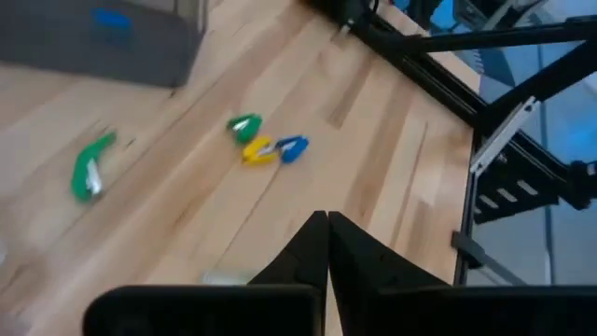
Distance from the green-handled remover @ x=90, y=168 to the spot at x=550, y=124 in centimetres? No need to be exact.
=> Roughly 363 cm in a straight line.
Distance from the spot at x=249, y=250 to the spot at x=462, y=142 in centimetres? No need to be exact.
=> Roughly 44 cm in a straight line.
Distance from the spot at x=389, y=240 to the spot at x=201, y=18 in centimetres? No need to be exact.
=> Roughly 33 cm in a straight line.
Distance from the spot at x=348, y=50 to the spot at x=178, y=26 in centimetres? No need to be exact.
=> Roughly 28 cm in a straight line.
